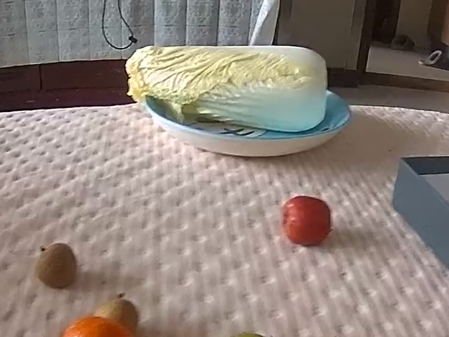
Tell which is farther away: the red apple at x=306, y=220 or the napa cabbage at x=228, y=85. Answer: The napa cabbage.
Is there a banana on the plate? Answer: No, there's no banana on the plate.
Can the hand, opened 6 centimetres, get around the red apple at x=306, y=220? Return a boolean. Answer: True
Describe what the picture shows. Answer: A napa cabbage lies on a blue and white plate on a quilted, light-coloured surface, with a red fruit, two brown kiwi-like fruits, part of an orange fruit and a grey-blue box nearer the camera.
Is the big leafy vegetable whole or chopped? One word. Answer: Whole
